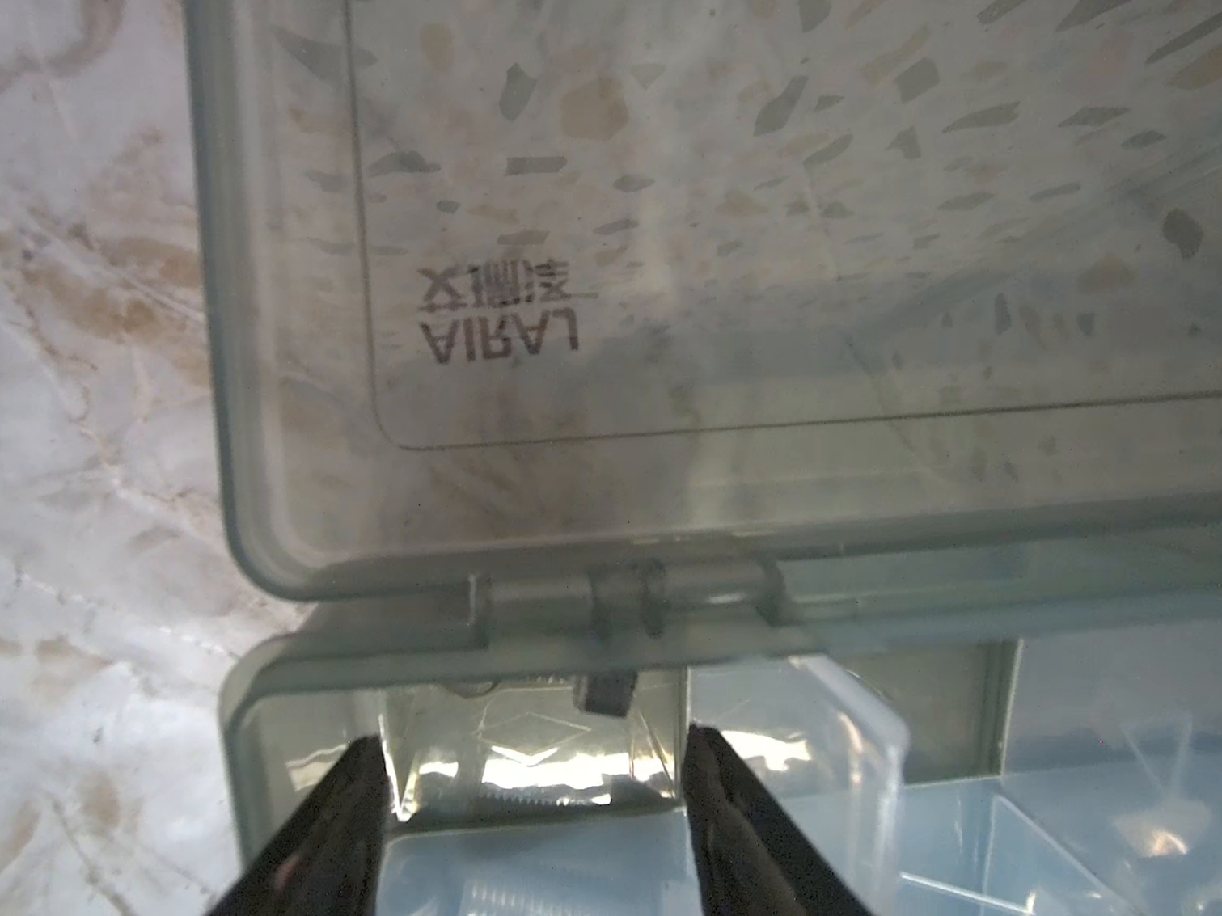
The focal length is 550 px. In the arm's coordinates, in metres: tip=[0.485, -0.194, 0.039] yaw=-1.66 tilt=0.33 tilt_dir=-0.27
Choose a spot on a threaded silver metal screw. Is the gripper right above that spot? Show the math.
Threaded silver metal screw: pixel (541, 795)
Going straight down, the gripper lands at: (523, 681)
Gap right in the image ≈ 0.003 m
Gap up in the image ≈ -0.027 m
Image right, in the arm's axes = (cos(yaw), sin(yaw)) = (cos(-1.66), sin(-1.66)) = (-0.089, -0.996)
Image up, in the arm's axes = (-sin(yaw), cos(yaw)) = (0.996, -0.089)
Move = gap right × image right + gap up × image up = 0.003 × (-0.089, -0.996) + (-0.027) × (0.996, -0.089) = (-0.027, -0.001) m
New position = tip + move = (0.485, -0.194) + (-0.027, -0.001) = (0.458, -0.195) m
Distance to move = √((-0.027)² + (-0.001)²) = 0.027 m
Lined up (within 0.02 m)? 0.027 ≥ 0.02, so no
